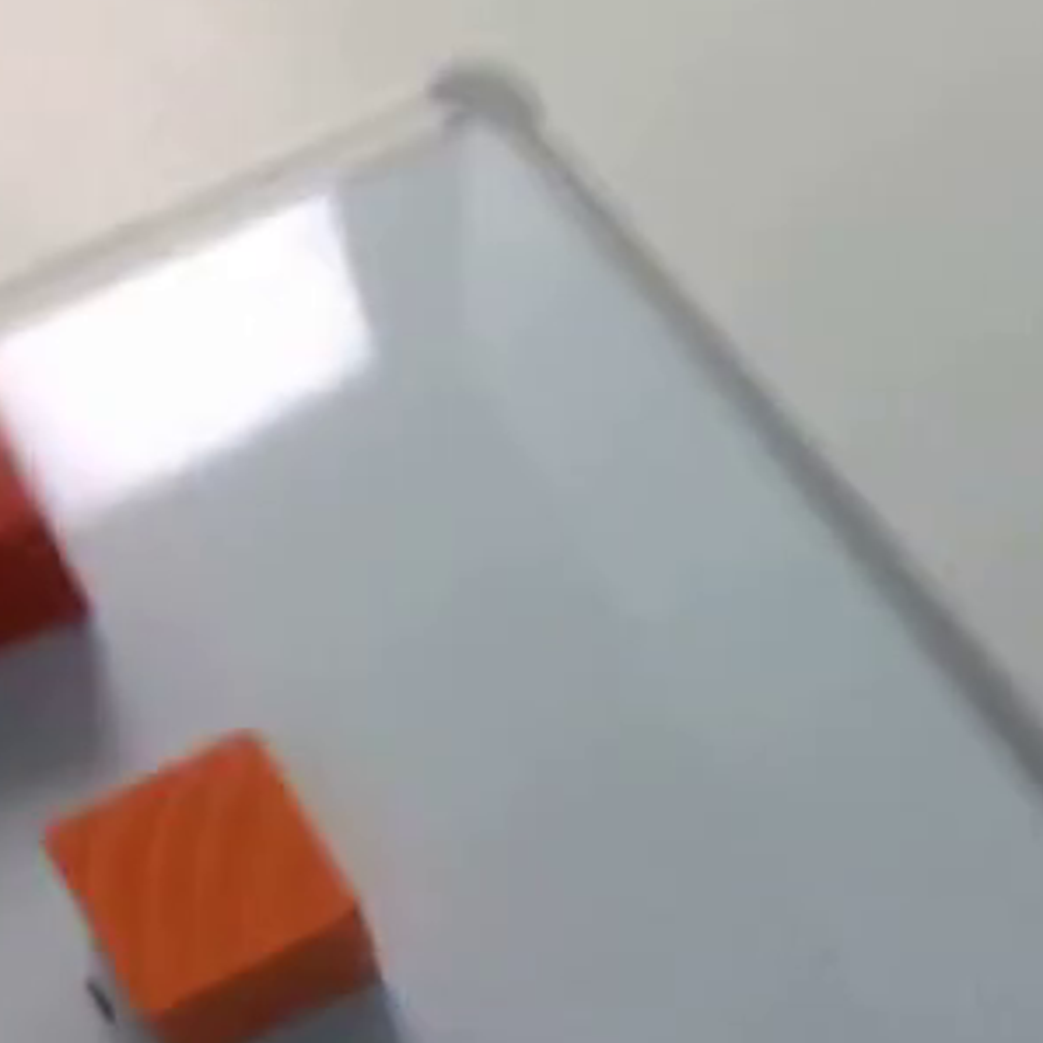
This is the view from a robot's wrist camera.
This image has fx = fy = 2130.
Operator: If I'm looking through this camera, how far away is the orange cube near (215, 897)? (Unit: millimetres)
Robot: 422 millimetres
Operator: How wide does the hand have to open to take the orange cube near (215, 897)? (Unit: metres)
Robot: 0.047 metres
